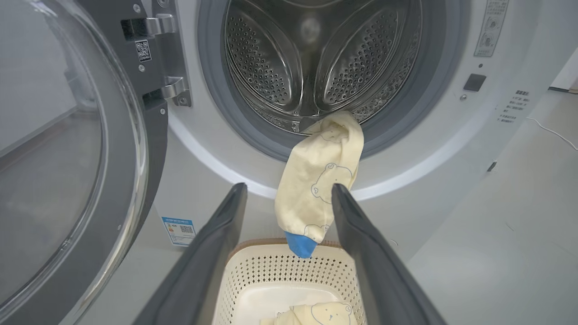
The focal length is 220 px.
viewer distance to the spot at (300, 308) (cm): 40.9
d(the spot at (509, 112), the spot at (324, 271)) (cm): 42.5
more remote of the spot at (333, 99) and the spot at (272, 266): spot at (333, 99)
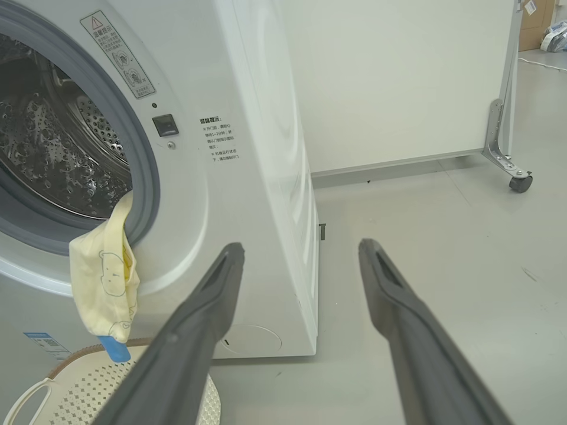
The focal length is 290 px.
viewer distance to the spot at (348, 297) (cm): 65.2
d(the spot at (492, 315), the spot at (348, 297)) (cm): 28.4
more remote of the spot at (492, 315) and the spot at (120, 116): spot at (492, 315)
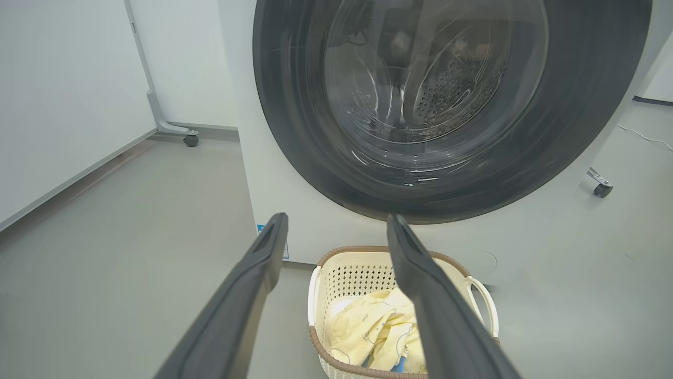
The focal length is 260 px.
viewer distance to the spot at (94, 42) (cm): 80.0
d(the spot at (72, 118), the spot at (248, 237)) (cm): 67.8
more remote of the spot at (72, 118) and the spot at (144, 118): spot at (144, 118)
